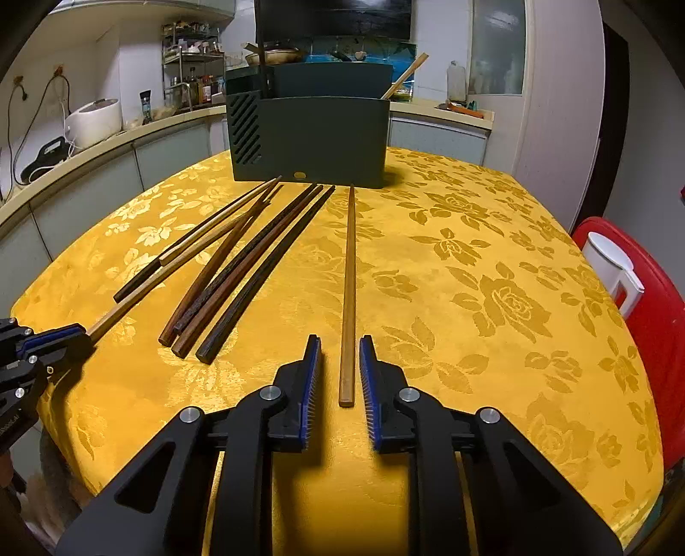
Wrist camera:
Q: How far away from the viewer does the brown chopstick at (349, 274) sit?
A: About 0.179 meters from the camera.
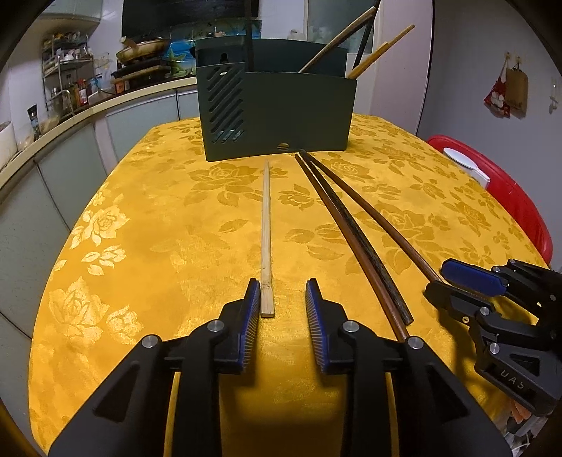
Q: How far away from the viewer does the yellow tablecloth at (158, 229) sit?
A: About 0.169 meters from the camera.
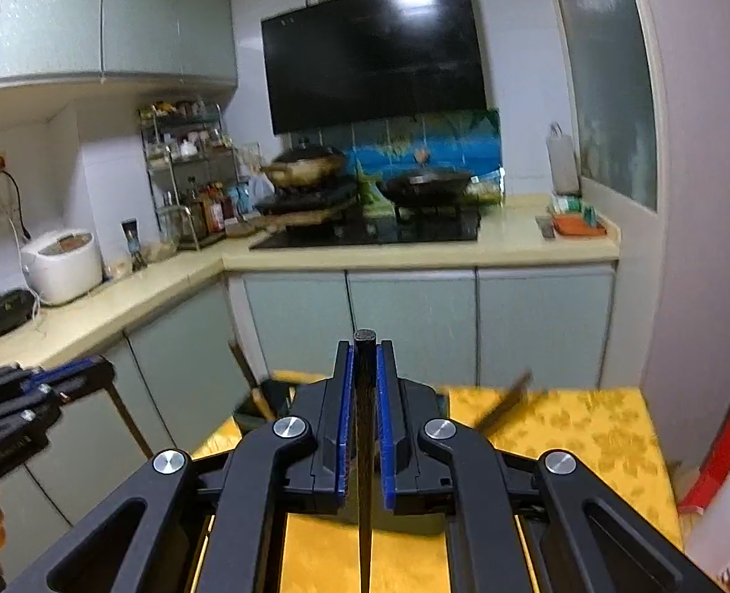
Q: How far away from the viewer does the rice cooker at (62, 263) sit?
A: About 0.886 meters from the camera.
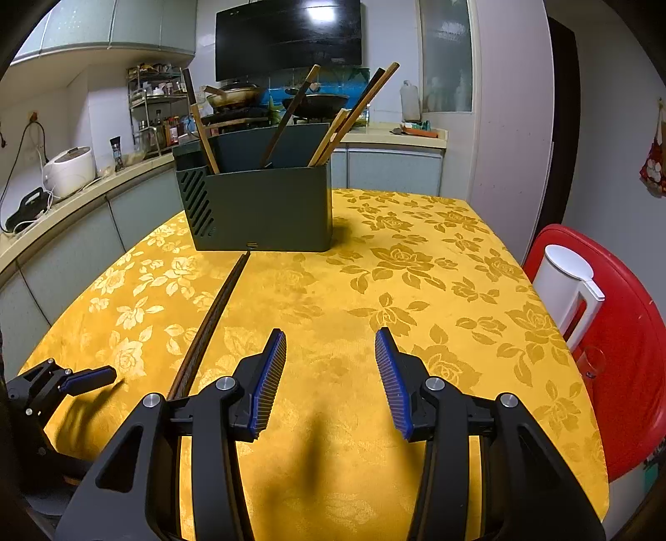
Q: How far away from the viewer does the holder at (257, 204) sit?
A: About 0.306 meters from the camera.
